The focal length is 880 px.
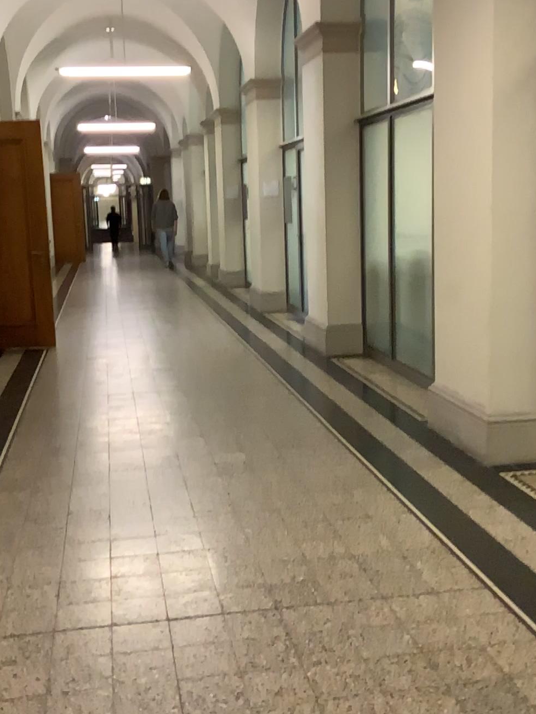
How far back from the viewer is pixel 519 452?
15.8ft

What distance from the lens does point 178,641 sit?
2986mm

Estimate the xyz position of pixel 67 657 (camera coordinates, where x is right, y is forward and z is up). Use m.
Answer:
(-0.66, 2.90, -0.99)

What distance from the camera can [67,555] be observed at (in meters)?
3.71

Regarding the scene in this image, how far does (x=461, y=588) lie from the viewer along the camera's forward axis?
11.0 ft

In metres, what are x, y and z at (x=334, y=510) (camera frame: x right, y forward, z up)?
(0.31, 4.18, -0.72)

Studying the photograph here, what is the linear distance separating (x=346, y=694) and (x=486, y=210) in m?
2.90

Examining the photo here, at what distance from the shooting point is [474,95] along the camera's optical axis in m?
4.75

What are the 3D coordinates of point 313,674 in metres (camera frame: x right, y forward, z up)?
(0.14, 2.77, -0.99)

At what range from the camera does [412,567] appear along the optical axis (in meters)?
3.54

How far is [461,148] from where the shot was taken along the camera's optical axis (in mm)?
4924

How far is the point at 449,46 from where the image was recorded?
4.96 metres

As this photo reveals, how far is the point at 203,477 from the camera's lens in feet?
15.3
